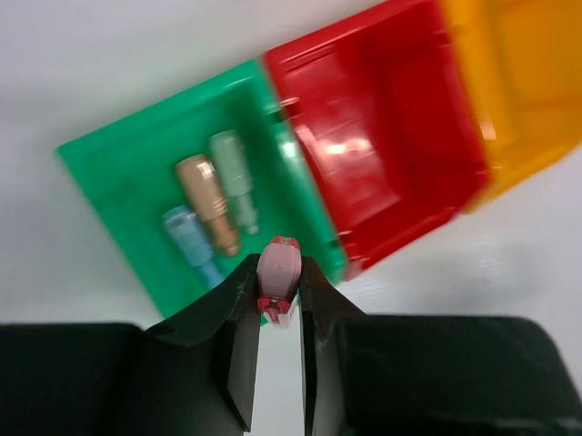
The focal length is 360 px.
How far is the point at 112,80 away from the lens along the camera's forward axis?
246 millimetres

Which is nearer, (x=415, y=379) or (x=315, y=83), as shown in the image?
(x=415, y=379)

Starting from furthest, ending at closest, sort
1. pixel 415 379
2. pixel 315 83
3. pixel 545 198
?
1. pixel 545 198
2. pixel 315 83
3. pixel 415 379

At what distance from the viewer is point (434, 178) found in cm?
29.4

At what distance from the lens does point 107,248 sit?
0.884 feet

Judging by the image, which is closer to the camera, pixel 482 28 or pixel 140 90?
pixel 140 90

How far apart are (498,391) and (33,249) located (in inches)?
12.11

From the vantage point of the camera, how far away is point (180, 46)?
9.94 inches

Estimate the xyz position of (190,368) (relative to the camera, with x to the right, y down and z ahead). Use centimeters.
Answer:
(-1.5, 2.1, 5.1)

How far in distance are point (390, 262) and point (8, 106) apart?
32.3 cm

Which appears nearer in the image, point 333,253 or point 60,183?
point 333,253

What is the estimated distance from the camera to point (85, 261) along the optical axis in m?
0.267

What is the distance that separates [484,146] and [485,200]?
0.214 ft

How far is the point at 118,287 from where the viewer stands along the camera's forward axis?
278 millimetres

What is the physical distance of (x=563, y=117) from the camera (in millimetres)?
302

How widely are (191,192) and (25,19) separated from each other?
5.92 inches

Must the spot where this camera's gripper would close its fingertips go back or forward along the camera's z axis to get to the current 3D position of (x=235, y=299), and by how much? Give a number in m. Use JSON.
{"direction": "back", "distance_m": 0.054}

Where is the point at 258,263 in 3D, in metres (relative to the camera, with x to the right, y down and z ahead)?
(-0.012, 0.014, 0.125)

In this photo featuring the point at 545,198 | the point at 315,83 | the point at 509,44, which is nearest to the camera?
the point at 315,83

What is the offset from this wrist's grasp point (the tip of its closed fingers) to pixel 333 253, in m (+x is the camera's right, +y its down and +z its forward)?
(0.032, 0.004, 0.082)

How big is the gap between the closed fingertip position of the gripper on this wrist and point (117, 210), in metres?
0.105

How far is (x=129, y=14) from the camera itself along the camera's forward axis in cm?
24.1

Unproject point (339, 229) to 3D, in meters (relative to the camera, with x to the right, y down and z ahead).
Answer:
(0.030, 0.004, 0.232)

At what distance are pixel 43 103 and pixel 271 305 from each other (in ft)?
0.750

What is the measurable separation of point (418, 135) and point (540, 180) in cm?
17.4

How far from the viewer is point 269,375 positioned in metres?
0.332

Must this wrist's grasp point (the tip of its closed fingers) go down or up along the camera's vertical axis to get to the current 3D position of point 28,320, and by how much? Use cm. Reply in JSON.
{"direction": "down", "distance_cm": 5.8}
